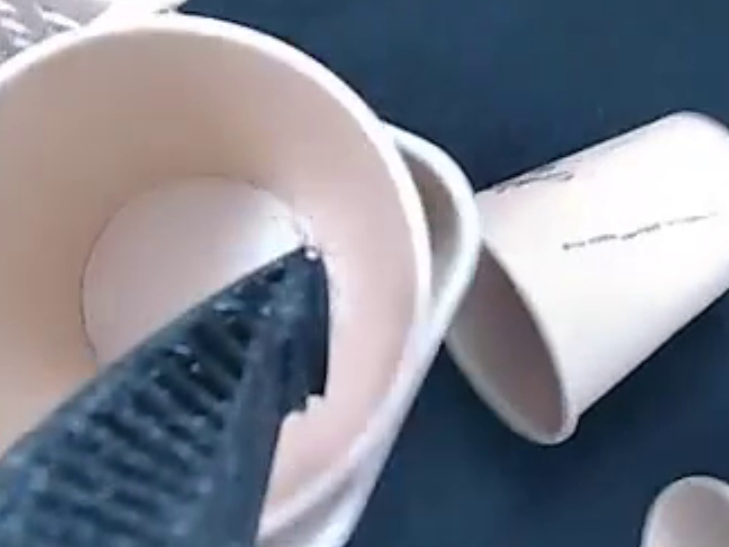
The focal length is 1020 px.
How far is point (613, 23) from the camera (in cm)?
34.7
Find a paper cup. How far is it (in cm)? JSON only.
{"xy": [619, 239], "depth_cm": 27.0}
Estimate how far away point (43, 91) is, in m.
0.154
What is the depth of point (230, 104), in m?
0.176
